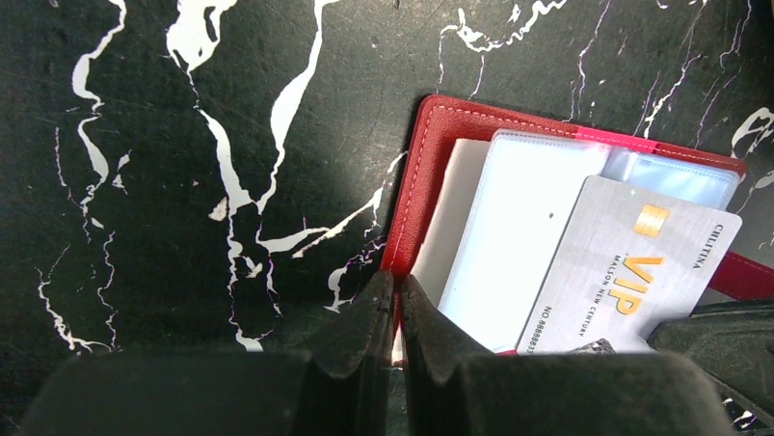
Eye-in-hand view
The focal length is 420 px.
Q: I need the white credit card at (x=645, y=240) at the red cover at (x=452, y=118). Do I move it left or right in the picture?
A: left
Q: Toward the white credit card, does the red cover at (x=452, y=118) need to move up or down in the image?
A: down
